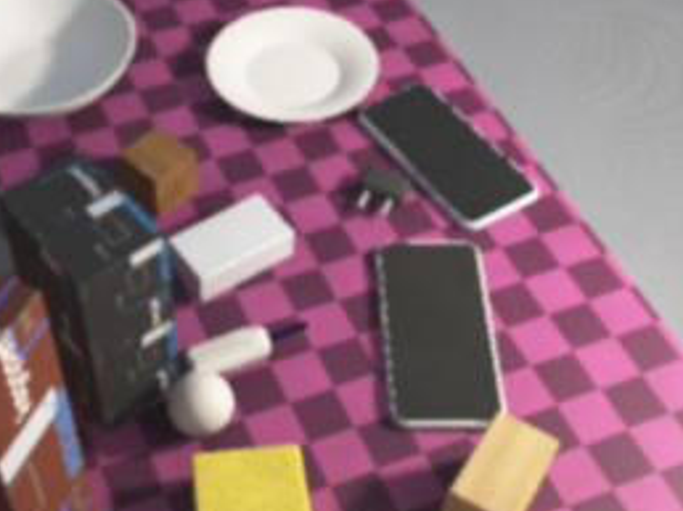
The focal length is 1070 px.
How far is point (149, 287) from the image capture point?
2.042 feet

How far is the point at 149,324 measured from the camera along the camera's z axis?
648 mm

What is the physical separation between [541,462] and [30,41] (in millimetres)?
580

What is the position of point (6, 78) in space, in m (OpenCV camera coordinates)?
(-0.290, -0.154, 0.905)

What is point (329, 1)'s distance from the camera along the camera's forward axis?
3.283 feet

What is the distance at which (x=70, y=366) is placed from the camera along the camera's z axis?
0.68m

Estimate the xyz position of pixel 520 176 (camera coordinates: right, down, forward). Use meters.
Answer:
(0.138, -0.062, 0.863)

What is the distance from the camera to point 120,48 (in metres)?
0.91

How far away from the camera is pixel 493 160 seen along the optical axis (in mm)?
872

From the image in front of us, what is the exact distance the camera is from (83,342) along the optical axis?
62.4 centimetres

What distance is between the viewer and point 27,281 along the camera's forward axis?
656 millimetres
